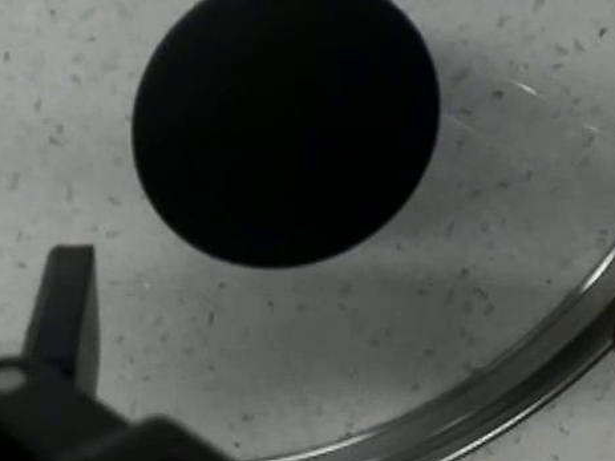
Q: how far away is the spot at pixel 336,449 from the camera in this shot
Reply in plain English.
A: It's 29.8 cm away.
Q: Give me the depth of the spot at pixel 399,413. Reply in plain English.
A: Looks like 29.9 cm.
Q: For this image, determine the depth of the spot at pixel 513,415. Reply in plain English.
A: Somewhere near 29.9 cm.
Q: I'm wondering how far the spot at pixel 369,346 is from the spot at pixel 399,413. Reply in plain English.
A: Just about 2.6 cm.
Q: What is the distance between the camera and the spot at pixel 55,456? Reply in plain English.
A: The spot at pixel 55,456 sits about 9.6 cm away.
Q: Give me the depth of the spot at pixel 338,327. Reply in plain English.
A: Roughly 28.1 cm.
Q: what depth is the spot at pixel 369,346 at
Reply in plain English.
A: About 28.6 cm from the camera.
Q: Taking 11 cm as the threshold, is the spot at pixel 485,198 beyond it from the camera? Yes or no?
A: yes
